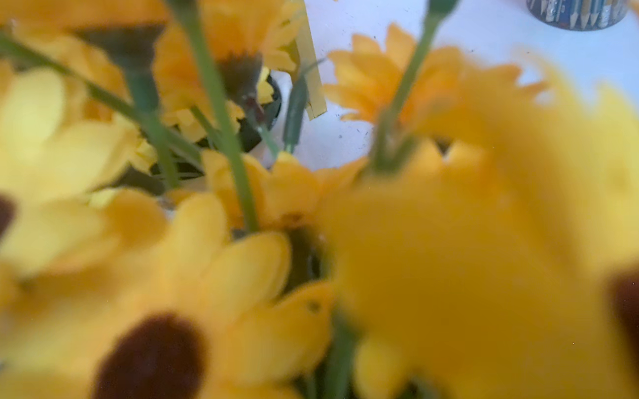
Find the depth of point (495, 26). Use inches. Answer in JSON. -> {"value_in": 10.9}
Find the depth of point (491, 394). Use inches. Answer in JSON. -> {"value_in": 1.7}
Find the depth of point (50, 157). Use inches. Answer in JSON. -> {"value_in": 2.8}
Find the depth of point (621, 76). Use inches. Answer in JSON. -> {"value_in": 8.7}
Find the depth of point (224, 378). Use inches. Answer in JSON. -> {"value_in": 2.6}
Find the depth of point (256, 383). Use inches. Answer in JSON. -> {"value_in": 2.5}
